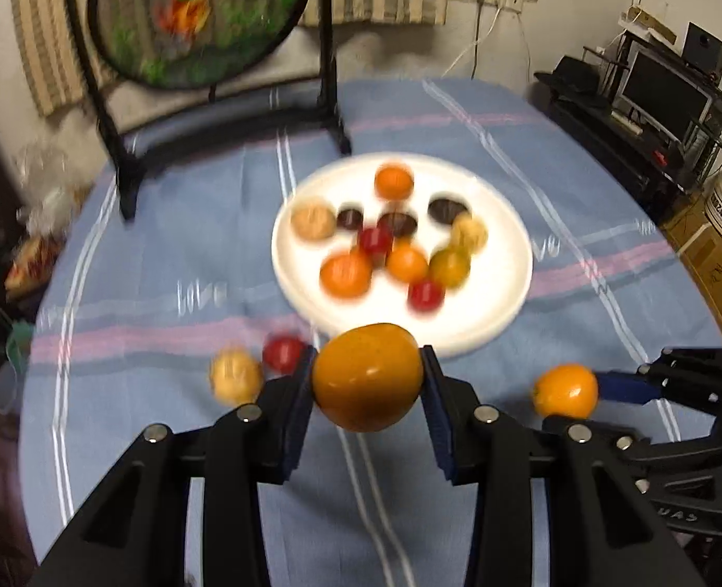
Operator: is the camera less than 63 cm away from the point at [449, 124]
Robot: Yes.
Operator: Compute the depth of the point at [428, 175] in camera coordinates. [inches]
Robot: 14.4 in.
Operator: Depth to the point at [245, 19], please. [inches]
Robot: 10.8 in.
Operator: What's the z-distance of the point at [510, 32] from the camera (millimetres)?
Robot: 825 mm.
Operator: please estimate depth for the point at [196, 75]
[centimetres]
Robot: 31.1 cm.
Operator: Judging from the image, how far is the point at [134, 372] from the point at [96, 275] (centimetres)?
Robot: 16.3 cm.
